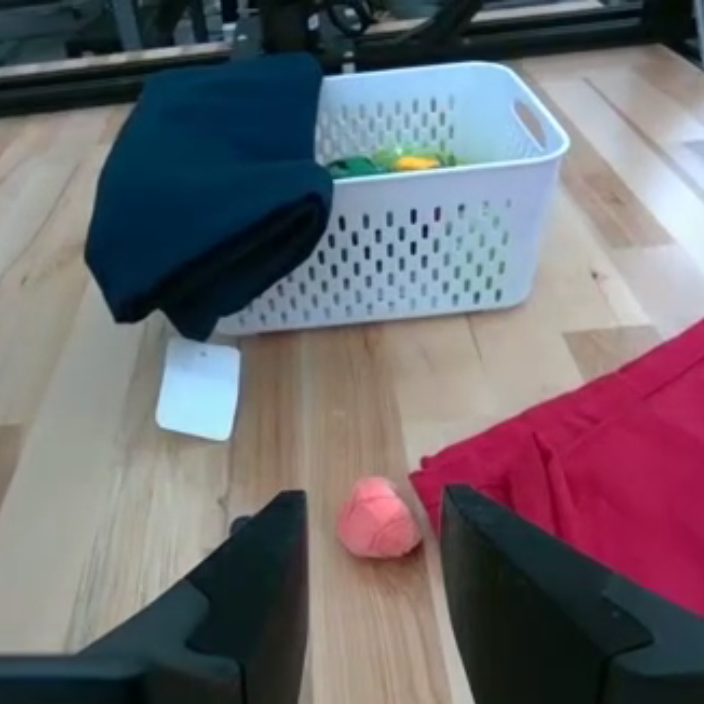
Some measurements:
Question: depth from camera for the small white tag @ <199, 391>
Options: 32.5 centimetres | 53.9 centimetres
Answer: 32.5 centimetres

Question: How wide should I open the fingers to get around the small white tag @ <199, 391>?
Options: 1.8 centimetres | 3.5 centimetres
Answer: 3.5 centimetres

